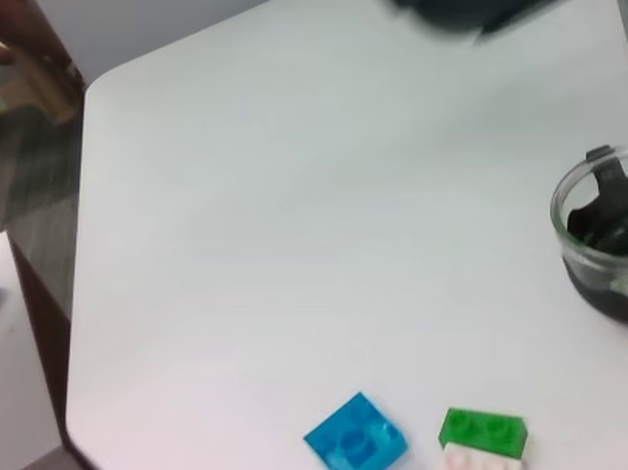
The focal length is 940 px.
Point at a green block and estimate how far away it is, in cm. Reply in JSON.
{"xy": [488, 433], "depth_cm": 36.4}
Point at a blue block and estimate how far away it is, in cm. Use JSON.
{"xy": [357, 442], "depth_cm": 38.1}
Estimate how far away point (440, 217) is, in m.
0.484
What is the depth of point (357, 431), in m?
0.385
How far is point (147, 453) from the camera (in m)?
0.427
